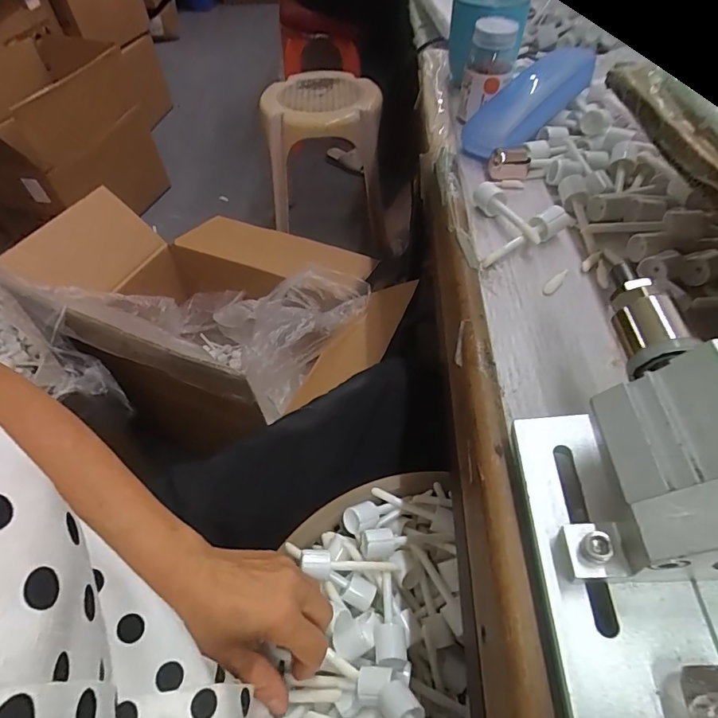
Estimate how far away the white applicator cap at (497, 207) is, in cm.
34.8
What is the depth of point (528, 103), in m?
0.392
